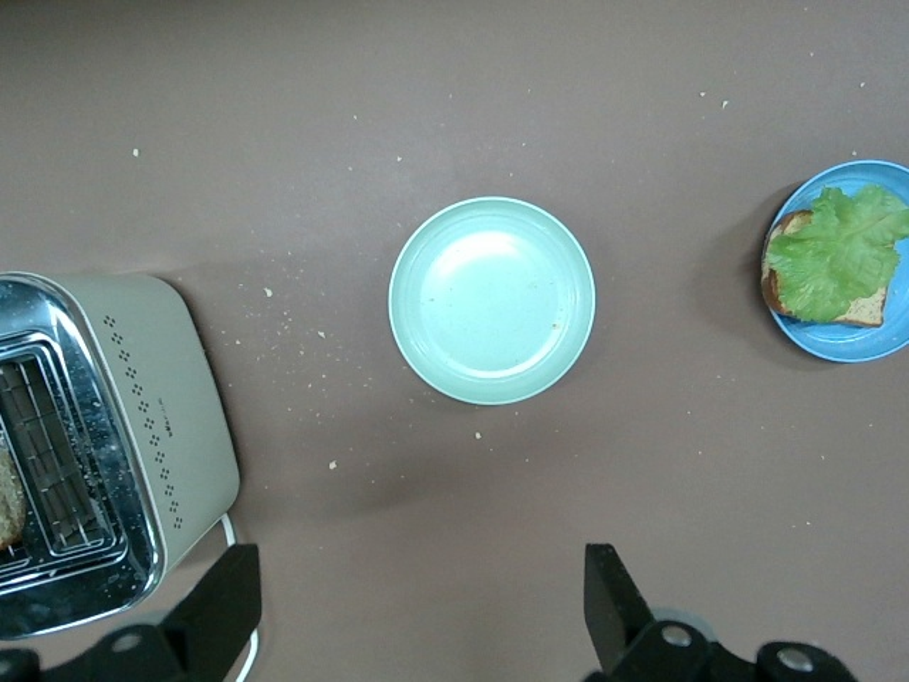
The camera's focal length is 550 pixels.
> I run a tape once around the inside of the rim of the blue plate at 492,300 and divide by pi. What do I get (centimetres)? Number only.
19
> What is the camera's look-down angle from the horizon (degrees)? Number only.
83
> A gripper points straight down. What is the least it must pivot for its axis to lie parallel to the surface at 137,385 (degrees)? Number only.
1
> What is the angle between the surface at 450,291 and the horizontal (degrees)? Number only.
1
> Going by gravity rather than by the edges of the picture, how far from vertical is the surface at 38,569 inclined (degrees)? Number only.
86
